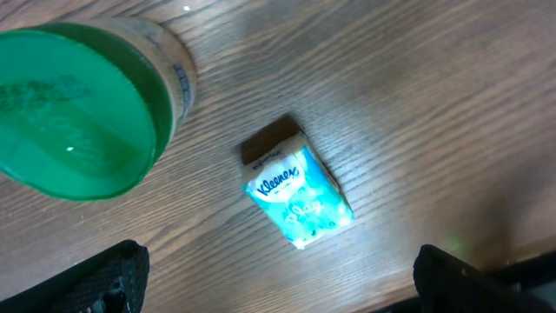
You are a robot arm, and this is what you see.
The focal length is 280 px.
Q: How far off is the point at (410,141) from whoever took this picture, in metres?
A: 0.208 metres.
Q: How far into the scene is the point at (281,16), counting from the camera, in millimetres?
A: 163 millimetres.
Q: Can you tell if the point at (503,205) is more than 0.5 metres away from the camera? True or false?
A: False.
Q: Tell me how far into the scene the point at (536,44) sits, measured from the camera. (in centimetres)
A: 17.9 centimetres.
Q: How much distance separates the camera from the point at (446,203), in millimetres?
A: 238 millimetres.
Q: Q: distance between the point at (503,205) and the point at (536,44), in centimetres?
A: 13.5 centimetres.
